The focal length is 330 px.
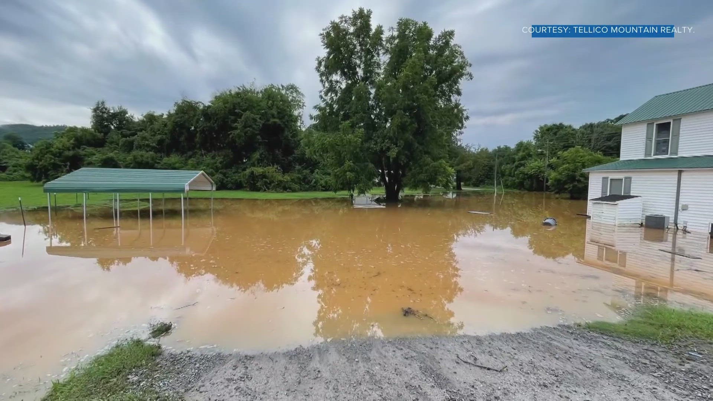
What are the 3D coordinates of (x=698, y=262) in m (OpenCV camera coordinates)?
(8.25, 1.49, 7.96)

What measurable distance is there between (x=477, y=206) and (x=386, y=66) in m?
11.1

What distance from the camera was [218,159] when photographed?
33.5 m

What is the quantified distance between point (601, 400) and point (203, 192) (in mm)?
28981

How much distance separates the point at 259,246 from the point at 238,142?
2549 centimetres

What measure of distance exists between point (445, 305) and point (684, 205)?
42.2 feet

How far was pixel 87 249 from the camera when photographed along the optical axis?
9172 millimetres

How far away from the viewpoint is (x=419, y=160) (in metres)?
19.9

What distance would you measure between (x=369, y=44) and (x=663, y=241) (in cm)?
1804

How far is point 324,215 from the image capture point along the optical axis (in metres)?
16.8

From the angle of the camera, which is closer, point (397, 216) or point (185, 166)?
point (397, 216)

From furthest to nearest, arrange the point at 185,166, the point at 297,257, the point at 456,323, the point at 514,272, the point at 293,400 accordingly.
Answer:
the point at 185,166, the point at 297,257, the point at 514,272, the point at 456,323, the point at 293,400

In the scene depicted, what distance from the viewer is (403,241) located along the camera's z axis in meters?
10.6

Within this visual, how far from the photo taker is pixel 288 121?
1421 inches

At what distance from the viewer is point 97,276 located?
6777 mm

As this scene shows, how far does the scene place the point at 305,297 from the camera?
578 cm

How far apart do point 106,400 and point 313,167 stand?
1335 inches

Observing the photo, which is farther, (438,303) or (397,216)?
(397,216)

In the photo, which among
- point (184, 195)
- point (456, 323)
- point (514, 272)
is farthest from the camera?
point (184, 195)

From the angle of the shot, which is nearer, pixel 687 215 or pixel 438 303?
pixel 438 303

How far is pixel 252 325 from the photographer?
461cm

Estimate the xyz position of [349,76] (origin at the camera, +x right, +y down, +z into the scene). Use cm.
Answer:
(-49, -832, 2214)

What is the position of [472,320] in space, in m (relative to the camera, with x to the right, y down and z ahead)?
(1.68, 1.73, 4.77)
